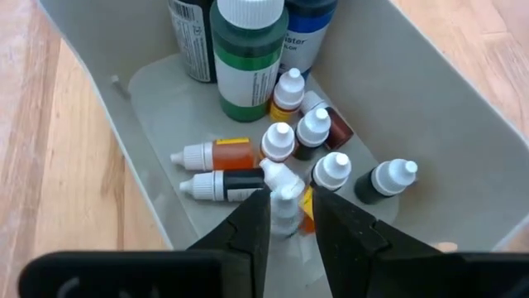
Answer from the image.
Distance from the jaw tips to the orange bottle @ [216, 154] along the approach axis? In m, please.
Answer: Roughly 0.045 m.
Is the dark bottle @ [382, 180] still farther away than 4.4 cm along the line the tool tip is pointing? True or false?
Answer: false
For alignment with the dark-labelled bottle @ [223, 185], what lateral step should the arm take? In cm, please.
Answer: Best guess: 3.4 cm left.
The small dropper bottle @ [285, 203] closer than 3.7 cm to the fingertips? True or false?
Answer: true
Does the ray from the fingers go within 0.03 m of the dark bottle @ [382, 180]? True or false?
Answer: false
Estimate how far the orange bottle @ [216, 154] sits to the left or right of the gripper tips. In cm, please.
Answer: Around 3.8 cm left.
